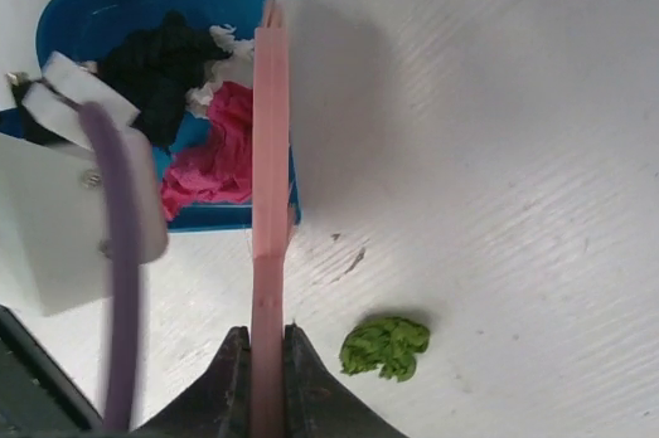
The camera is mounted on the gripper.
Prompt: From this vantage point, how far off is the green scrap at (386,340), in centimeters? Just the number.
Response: 27.7

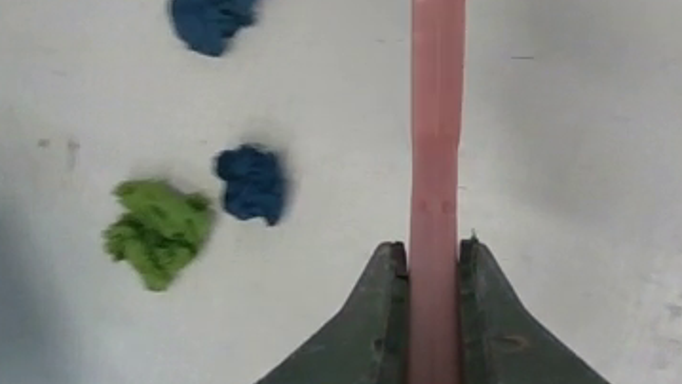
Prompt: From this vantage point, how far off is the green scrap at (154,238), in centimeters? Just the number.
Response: 39.2

